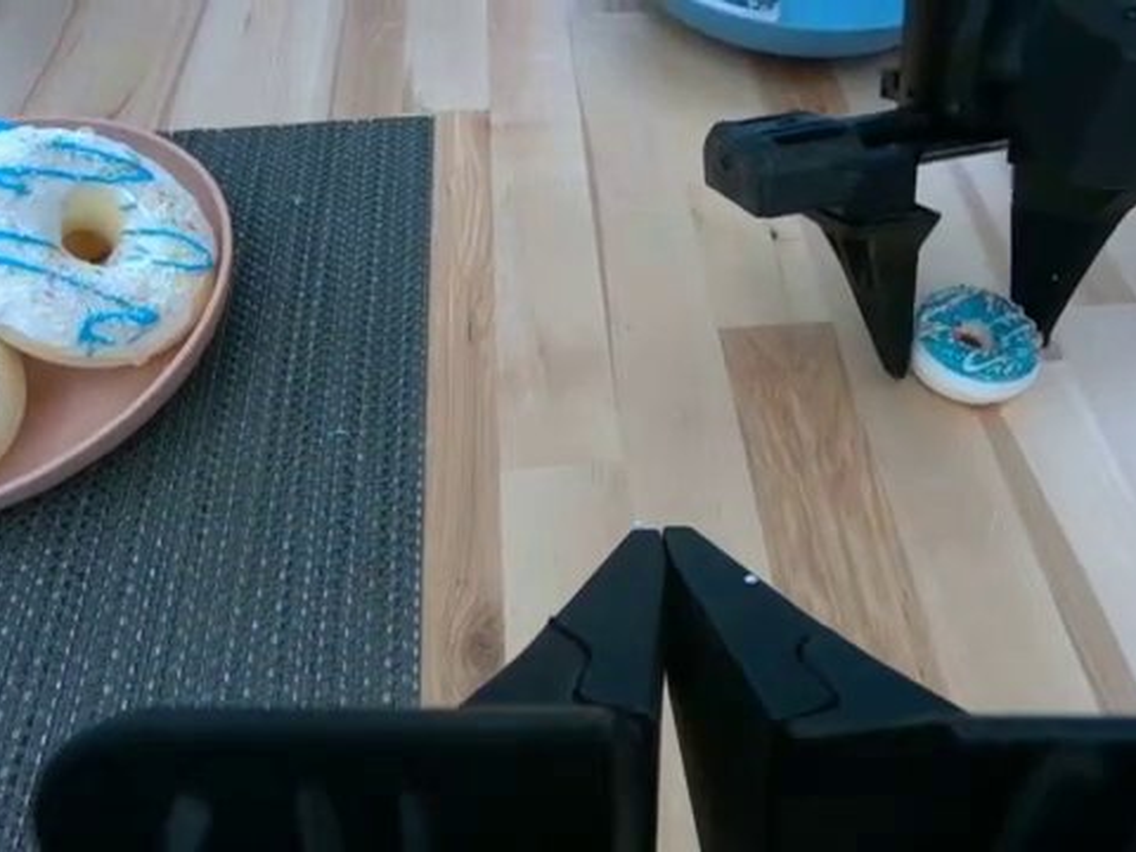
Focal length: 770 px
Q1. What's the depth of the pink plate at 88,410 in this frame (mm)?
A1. The pink plate at 88,410 sits about 273 millimeters away.

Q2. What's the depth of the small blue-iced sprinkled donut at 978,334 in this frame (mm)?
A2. The small blue-iced sprinkled donut at 978,334 sits about 282 millimeters away.

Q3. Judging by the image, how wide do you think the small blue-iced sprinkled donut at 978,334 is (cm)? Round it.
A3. 4 centimeters wide.

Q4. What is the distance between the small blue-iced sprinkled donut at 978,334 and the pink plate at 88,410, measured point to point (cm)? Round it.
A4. Approximately 32 centimeters.

